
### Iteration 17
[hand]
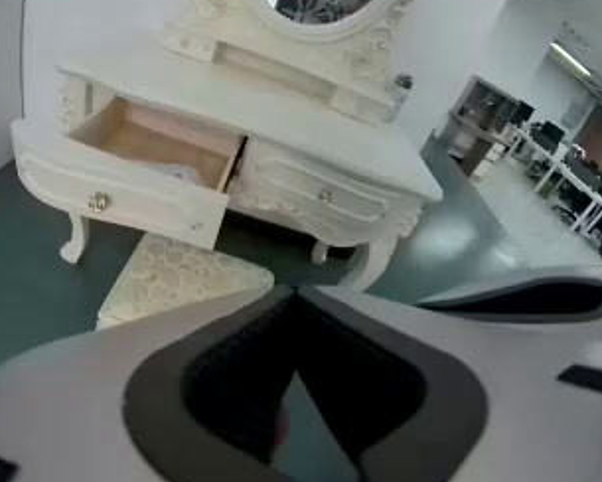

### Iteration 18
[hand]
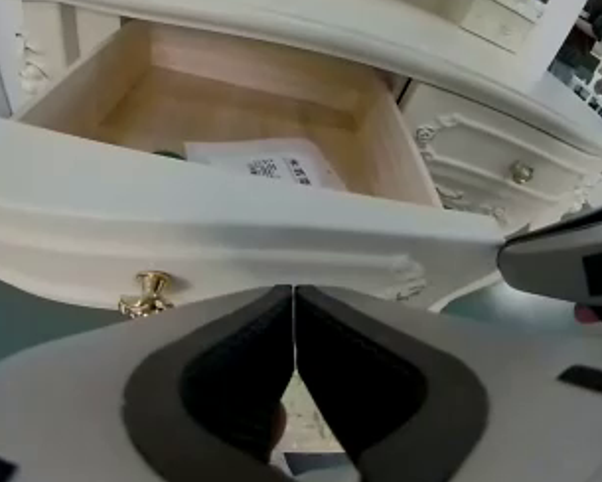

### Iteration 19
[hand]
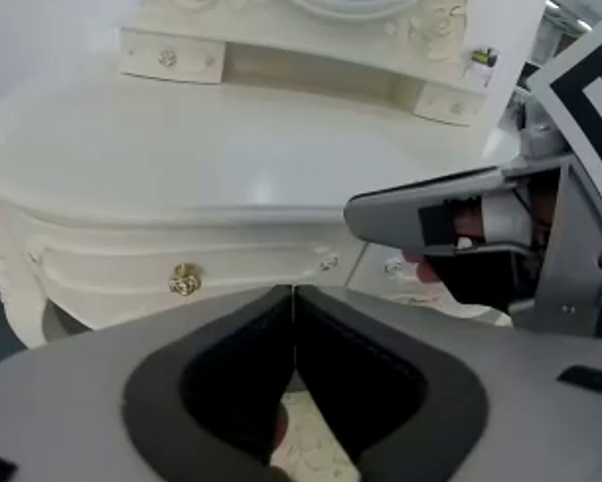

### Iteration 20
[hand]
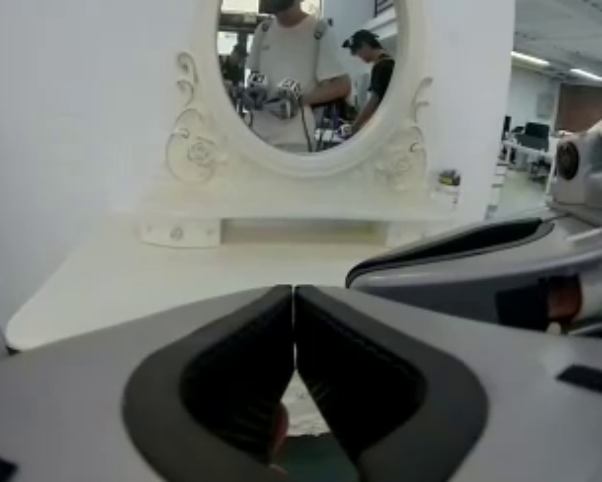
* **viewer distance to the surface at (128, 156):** 63.0 centimetres
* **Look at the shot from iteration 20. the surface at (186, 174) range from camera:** 65.4 centimetres
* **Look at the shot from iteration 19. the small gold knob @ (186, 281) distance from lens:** 30.4 centimetres
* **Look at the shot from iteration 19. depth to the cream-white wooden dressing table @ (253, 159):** 30.7 centimetres
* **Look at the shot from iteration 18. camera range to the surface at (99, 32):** 23.3 centimetres
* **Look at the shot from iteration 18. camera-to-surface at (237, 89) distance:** 33.9 centimetres
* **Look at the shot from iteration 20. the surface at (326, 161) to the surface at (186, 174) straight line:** 33.4 centimetres
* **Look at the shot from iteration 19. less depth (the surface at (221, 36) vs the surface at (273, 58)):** the surface at (221, 36)
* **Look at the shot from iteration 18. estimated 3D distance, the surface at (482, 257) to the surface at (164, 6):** 30.5 centimetres
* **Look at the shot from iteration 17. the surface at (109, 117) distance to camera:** 54.1 centimetres
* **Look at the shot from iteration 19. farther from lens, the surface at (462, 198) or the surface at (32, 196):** the surface at (32, 196)
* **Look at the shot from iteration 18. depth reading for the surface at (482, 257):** 17.0 centimetres
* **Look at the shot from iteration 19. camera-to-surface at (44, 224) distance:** 22.1 centimetres
